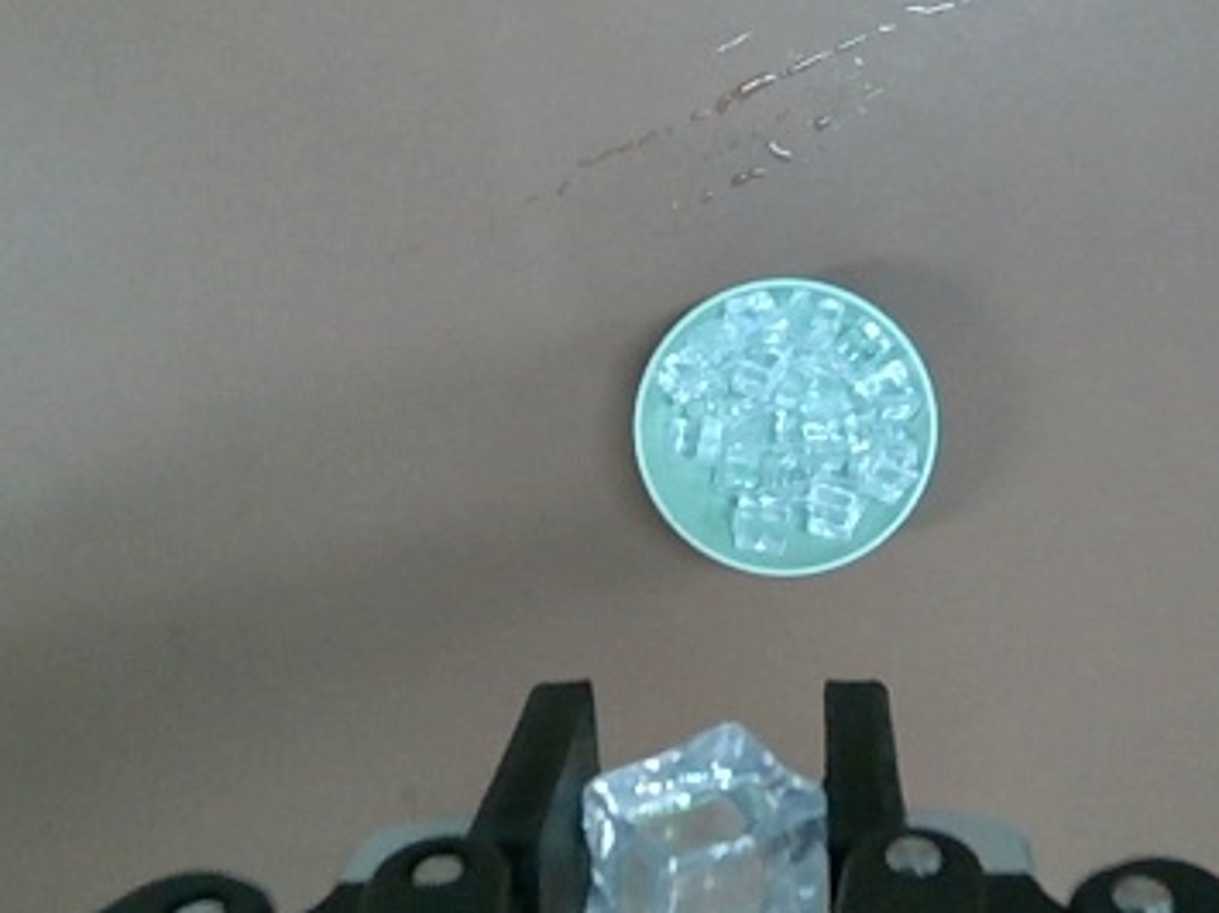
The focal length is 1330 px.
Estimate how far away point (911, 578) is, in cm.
65.2
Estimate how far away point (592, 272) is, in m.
0.635
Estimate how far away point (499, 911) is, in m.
0.113
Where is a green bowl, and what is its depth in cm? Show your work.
Pixel: (698, 513)
Endpoints: (633, 427), (939, 427)
Apparent span = 939 - 633 = 306 px
Actual span ≈ 13.8 cm
Distance from the camera = focal length × actual span / apparent span = 1330 × 13.8 / 306 = 60.0 cm
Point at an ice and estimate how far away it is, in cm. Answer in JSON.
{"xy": [705, 832], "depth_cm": 14.9}
